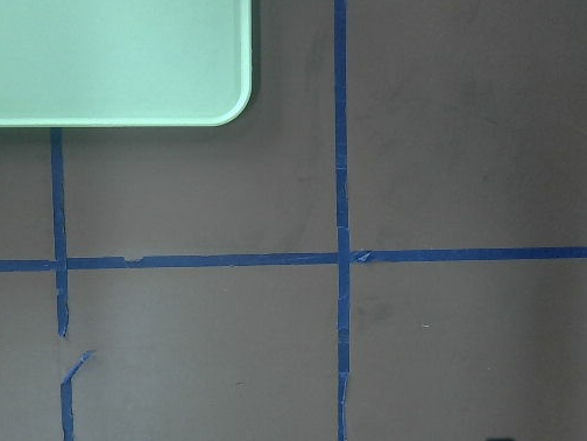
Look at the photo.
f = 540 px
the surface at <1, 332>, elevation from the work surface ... 0.0 cm.
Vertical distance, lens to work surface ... 46.3 cm.
